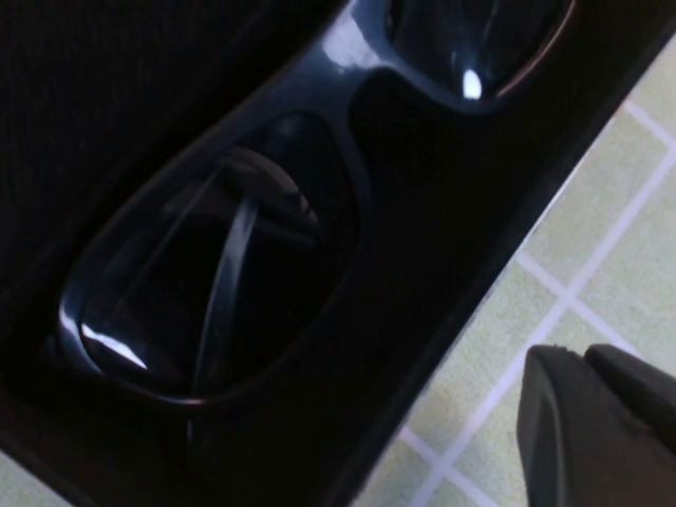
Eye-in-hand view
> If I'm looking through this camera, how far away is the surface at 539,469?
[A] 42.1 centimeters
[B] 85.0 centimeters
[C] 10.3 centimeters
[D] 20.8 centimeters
C
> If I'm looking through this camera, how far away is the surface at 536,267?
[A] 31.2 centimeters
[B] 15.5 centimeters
B
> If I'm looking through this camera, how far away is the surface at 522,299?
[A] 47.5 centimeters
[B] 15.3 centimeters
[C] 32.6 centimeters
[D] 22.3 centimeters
B
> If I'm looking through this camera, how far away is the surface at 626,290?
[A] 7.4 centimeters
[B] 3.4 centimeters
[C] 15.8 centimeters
C
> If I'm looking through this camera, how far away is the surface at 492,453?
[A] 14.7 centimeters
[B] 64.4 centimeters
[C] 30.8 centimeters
A
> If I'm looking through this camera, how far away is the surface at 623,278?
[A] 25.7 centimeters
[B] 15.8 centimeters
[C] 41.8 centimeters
B
